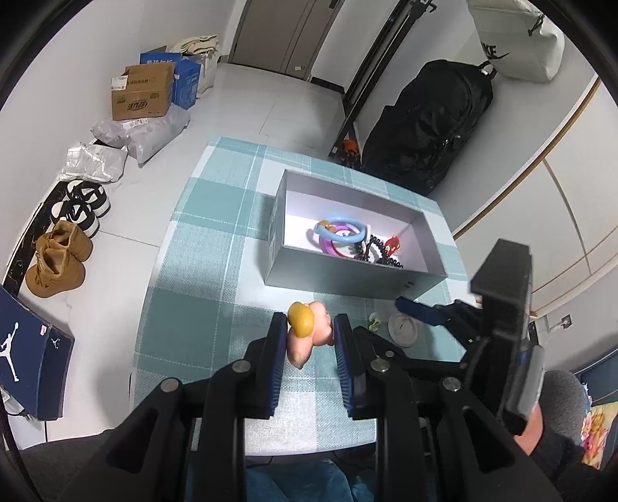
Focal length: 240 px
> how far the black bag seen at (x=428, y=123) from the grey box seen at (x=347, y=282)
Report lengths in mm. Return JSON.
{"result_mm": 447}
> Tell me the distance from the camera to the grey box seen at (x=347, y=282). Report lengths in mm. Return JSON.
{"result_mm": 218}
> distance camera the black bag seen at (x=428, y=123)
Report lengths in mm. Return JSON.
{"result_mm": 414}
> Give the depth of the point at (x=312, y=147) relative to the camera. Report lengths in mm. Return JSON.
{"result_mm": 1170}
